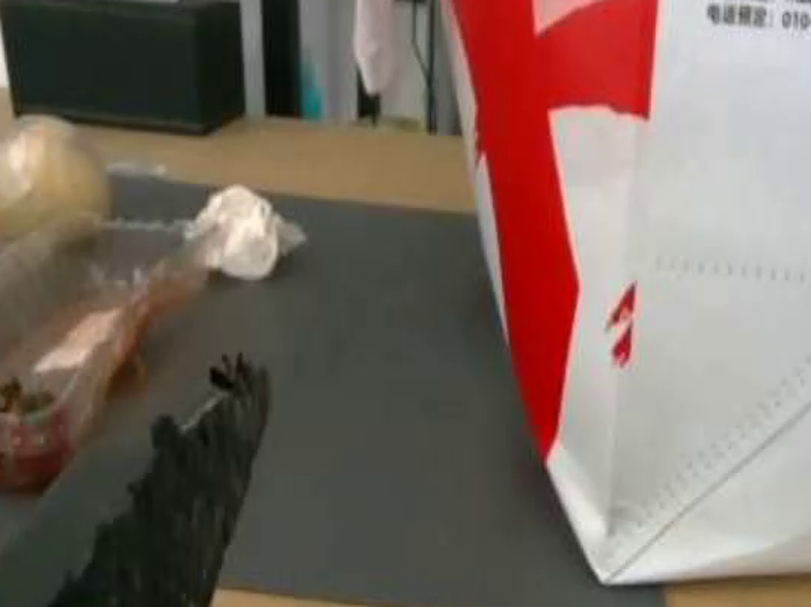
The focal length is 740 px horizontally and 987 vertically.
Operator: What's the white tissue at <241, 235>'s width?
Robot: roughly 5.7 cm
